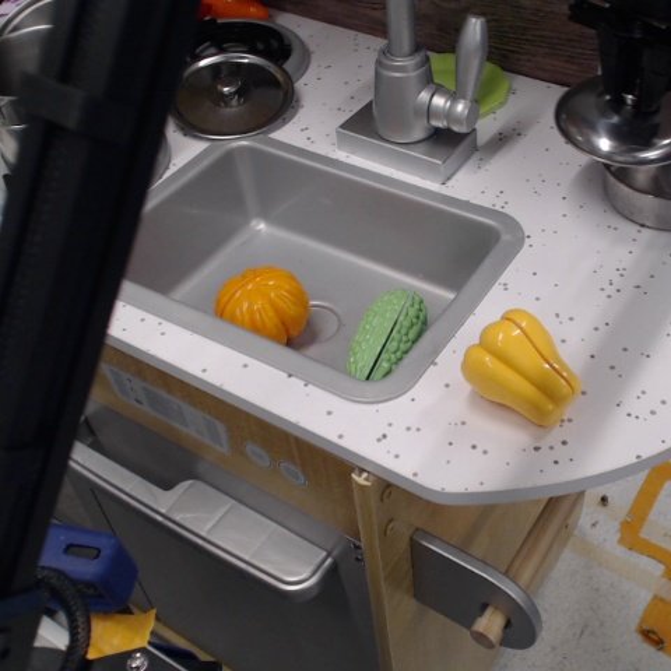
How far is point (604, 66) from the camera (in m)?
0.516
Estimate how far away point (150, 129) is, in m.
0.184
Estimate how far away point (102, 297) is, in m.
0.191
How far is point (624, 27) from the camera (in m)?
0.495
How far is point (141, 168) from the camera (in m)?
0.186
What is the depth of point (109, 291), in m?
0.192
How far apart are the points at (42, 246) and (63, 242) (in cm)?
0.5
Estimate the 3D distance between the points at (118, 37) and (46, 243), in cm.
4.5
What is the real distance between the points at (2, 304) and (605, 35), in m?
0.404
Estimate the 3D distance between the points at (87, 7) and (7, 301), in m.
0.063
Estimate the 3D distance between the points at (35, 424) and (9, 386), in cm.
1.1
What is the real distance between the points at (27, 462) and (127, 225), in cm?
5.7
